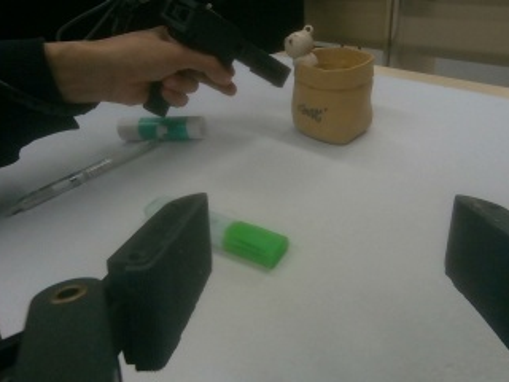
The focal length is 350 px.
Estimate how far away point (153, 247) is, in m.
0.070
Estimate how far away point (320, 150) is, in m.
0.347
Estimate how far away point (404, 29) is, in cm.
158.6
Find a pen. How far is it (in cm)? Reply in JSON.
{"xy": [80, 177], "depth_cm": 32.7}
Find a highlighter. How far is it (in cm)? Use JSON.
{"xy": [148, 128], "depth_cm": 37.5}
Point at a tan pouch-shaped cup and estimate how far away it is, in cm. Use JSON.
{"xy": [333, 83], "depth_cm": 31.4}
